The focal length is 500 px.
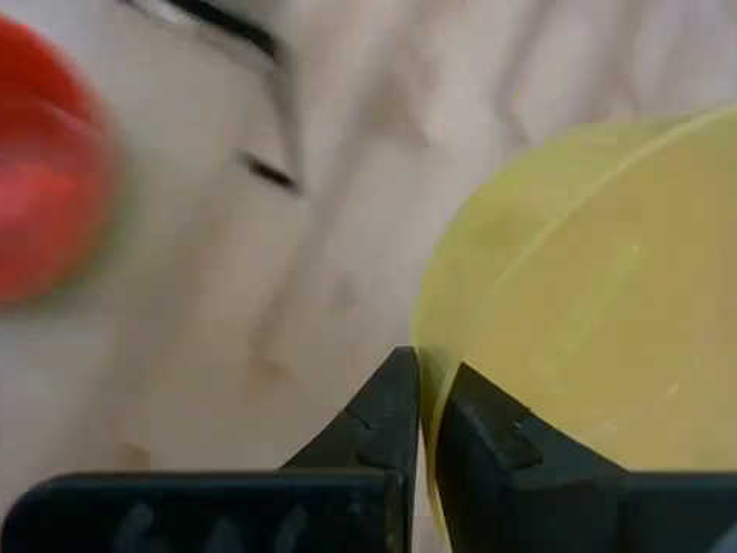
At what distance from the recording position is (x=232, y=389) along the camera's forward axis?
1.187ft

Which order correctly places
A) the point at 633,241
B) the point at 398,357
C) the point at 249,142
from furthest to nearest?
1. the point at 249,142
2. the point at 633,241
3. the point at 398,357

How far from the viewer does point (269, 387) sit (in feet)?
1.196

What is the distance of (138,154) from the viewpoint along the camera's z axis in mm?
386

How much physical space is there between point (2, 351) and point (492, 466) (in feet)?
1.316

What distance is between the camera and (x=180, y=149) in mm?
390

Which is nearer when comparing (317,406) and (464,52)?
(317,406)

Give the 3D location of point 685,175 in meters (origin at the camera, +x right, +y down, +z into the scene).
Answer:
(0.081, -0.026, 0.125)

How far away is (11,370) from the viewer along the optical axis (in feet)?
1.149

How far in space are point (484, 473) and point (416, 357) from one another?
36 mm

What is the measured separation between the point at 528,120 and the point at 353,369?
0.256 m

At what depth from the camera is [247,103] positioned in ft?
1.318

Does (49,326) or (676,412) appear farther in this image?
(49,326)

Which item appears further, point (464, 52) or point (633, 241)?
point (464, 52)

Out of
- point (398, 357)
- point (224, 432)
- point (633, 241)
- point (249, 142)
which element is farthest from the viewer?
point (249, 142)

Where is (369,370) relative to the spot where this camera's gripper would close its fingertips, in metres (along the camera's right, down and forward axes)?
(-0.011, 0.051, 0.265)

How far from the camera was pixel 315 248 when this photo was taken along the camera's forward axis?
0.386m

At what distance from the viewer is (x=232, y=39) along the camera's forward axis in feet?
1.345

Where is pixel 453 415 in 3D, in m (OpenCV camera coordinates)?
(0.013, 0.022, 0.078)

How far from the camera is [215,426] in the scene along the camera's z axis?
0.356 metres

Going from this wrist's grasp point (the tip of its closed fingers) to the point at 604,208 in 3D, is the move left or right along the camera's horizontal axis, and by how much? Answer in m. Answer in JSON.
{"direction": "right", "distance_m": 0.050}

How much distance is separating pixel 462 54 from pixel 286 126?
0.545 ft

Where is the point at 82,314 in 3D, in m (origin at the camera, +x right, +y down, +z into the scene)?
(-0.208, 0.027, 0.362)

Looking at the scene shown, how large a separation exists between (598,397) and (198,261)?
0.998ft

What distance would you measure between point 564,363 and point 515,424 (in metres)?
0.086

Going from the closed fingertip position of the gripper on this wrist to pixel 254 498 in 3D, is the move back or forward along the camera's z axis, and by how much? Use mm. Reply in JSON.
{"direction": "back", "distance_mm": 74}

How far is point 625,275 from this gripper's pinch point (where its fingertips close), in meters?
0.074
